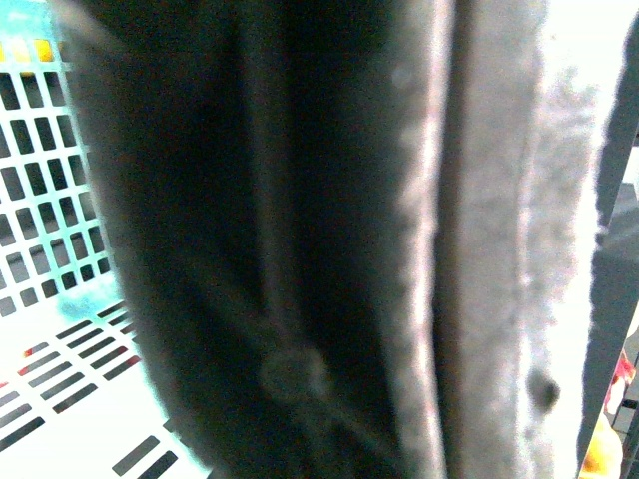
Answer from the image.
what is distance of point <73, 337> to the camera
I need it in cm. around 26 cm
